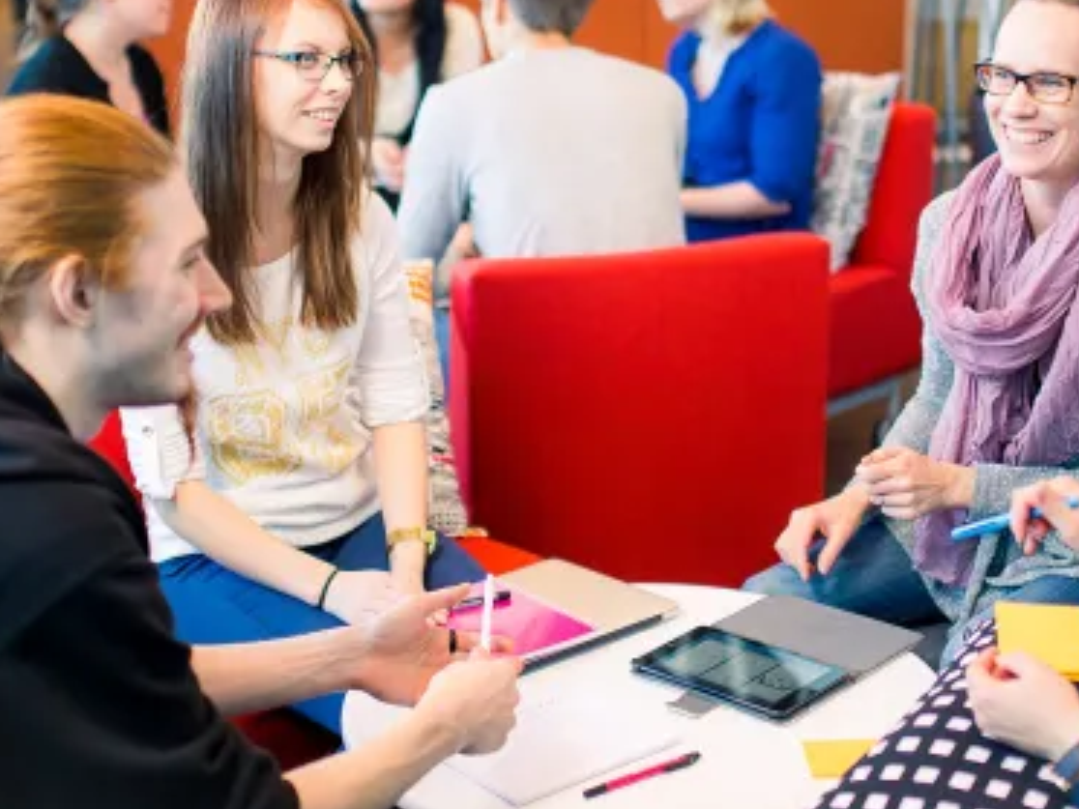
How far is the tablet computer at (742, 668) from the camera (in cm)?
233.2
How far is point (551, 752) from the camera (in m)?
2.152
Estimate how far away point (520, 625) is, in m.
2.447
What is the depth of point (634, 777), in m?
2.117
